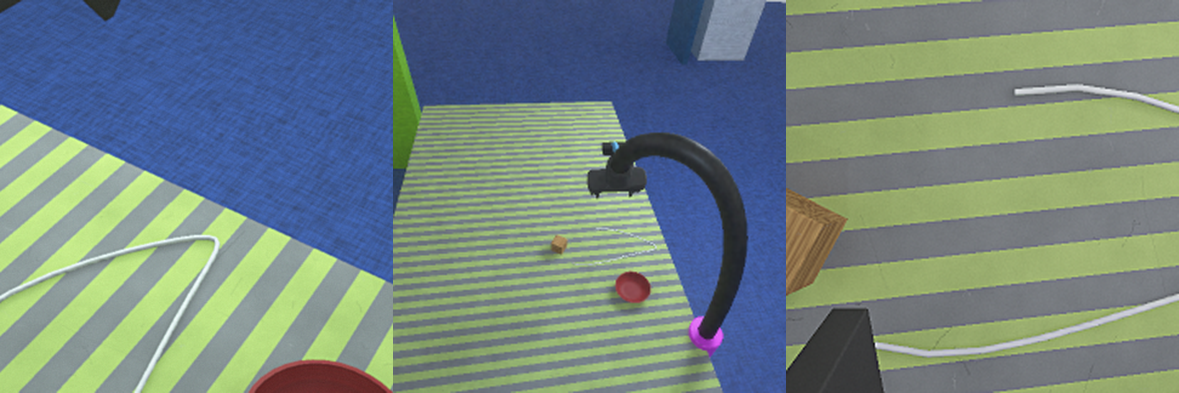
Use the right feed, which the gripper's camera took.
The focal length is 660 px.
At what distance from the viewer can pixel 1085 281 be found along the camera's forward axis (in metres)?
0.366

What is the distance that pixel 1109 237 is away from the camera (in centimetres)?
36.3

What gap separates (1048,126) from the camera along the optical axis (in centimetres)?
36.5

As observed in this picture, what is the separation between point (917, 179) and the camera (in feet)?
1.228

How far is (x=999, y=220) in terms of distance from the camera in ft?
1.214

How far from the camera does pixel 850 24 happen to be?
37.5 cm
